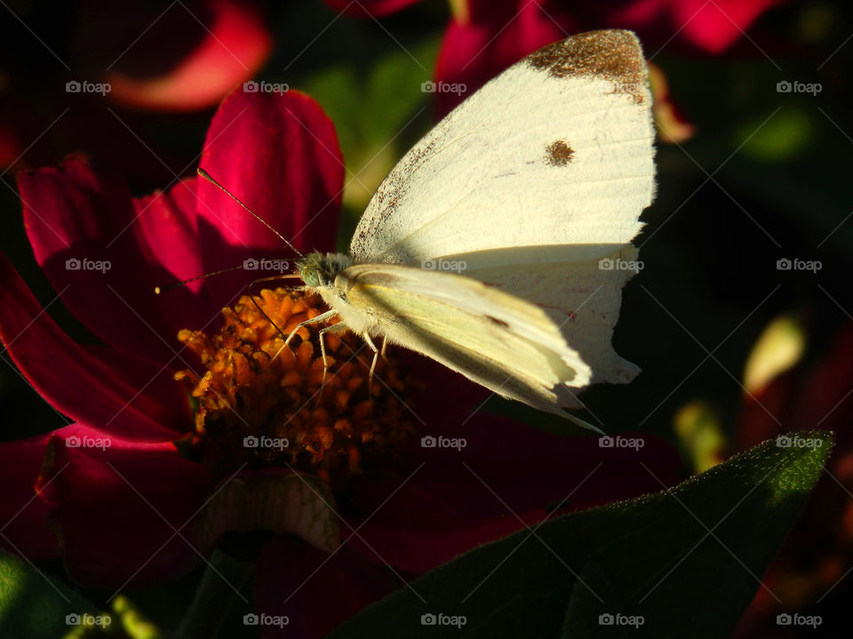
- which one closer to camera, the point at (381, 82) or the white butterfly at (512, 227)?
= white butterfly at (512, 227)
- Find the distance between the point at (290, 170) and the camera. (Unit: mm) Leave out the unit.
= 114
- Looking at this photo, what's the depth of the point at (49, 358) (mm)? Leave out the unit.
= 98
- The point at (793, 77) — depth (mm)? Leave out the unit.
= 135
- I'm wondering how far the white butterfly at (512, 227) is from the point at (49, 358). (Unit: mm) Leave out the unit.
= 35
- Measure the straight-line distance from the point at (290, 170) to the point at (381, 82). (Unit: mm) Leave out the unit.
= 22
